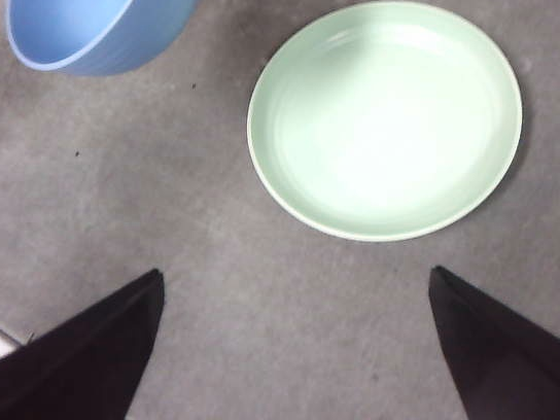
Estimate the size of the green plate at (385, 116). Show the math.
Physical span ≈ 19.7 cm
Edge pixels: (248, 120), (521, 120)
Apparent span = 521 − 248 = 273 px
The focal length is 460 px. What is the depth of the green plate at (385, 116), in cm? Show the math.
Depth = focal length × physical span / apparent span = 460 × 19.7 / 273 = 33.2 cm
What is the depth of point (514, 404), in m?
0.084
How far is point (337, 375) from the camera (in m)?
0.309
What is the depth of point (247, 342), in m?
0.329
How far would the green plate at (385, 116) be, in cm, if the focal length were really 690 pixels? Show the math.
Depth = focal length × physical span / apparent span = 690 × 19.7 / 273 = 49.8 cm
